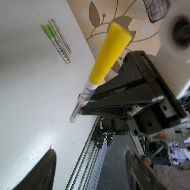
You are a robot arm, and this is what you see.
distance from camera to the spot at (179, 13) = 6.9cm
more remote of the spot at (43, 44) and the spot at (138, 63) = the spot at (43, 44)
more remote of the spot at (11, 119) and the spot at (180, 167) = the spot at (180, 167)
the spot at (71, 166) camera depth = 32.7cm
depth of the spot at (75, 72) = 44.8cm
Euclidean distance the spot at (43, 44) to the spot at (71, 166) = 37.8cm
